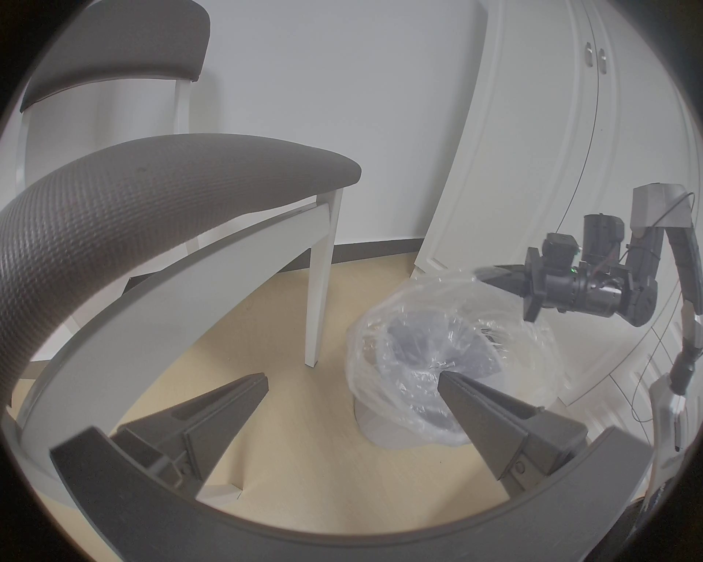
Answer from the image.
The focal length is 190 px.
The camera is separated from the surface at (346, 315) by 60.7 centimetres.
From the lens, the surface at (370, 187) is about 69.7 centimetres away.
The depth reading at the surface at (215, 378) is 34.9 centimetres.
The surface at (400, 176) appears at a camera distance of 73.3 centimetres.
